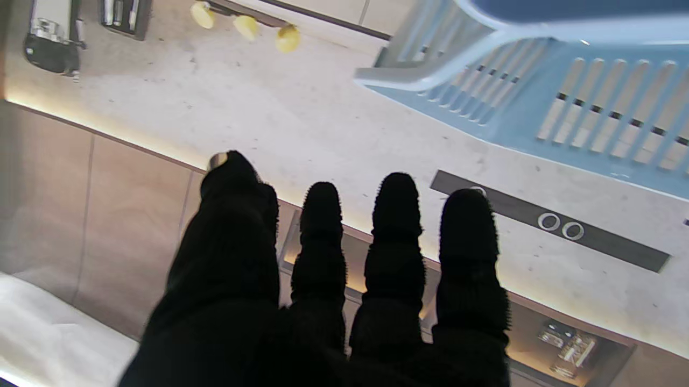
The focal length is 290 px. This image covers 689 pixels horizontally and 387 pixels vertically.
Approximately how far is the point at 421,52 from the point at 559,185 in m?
0.397

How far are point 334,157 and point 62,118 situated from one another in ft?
1.821

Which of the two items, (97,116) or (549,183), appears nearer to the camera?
(549,183)

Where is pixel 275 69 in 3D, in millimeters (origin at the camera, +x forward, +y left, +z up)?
(512, 92, 229)

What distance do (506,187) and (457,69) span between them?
371 millimetres

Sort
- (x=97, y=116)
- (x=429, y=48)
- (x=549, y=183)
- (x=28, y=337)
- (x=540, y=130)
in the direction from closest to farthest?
(x=429, y=48)
(x=540, y=130)
(x=549, y=183)
(x=97, y=116)
(x=28, y=337)

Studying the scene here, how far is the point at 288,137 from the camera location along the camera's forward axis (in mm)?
537

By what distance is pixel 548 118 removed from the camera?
38.7 cm

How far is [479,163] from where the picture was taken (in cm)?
49.4

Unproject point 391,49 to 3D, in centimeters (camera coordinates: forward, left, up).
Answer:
(27.7, -6.0, 14.3)

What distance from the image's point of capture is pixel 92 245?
2.235 ft

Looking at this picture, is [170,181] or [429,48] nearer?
[429,48]

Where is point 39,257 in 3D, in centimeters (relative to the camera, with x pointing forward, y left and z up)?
(71.4, 71.3, -14.1)

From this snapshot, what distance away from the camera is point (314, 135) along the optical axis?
0.530 m

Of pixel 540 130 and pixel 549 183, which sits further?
pixel 549 183

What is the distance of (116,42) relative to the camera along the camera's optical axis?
20.92 inches

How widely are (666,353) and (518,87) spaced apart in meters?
0.570

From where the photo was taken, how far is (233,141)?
1.811ft

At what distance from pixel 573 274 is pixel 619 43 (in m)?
0.363

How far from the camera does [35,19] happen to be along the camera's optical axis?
1.724ft

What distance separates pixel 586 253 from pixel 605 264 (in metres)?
0.039

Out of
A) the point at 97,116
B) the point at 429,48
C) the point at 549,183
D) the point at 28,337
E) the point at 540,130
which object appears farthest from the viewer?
the point at 28,337

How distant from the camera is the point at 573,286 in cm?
50.5
